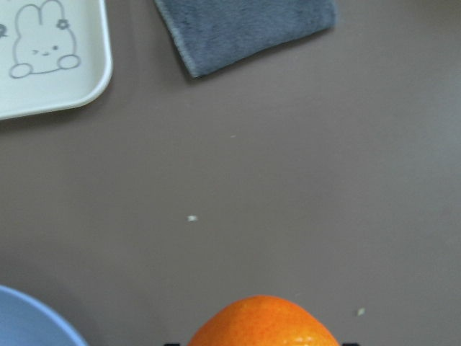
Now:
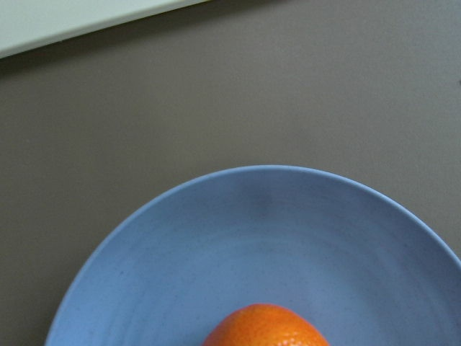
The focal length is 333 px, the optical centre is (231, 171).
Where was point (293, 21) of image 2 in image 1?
[54, 145]
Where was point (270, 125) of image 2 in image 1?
[17, 232]
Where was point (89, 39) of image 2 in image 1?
out of view
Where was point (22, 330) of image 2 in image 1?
out of view
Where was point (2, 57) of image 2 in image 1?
out of view
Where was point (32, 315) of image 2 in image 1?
out of view
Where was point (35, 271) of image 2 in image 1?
out of view
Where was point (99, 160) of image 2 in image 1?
out of view
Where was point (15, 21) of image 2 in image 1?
out of view
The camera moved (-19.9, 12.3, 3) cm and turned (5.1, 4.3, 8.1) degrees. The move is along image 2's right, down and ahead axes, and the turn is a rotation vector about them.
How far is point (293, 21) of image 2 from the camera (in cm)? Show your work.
Same point in image 1: (54, 145)
Lens distortion: small
With the camera's turn undone = (54, 145) rotated by (-5.1, -4.3, -8.1) degrees = (21, 202)
Disparity in x = 21 - 293 = -272 px
Pixels from centre = 21 - 231 = -210 px
Depth = (focal length × move right - pixels from centre × move ahead) / disparity = (333 × (-19.9) - (-210) × 3) / (-272) = (-6626.7 - (-630)) / (-272) = -5996.7 / (-272) = 22.0 cm
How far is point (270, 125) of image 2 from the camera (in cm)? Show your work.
Same point in image 1: (17, 232)
Lens distortion: small
With the camera's turn undone = (17, 232) rotated by (-5.1, -4.3, -8.1) degrees = (-12, 301)
Disparity in x = -12 - 270 = -282 px
Pixels from centre = -12 - 231 = -243 px
Depth = (focal length × move right - pixels from centre × move ahead) / disparity = (333 × (-19.9) - (-243) × 3) / (-282) = (-6626.7 - (-729)) / (-282) = -5897.7 / (-282) = 20.9 cm
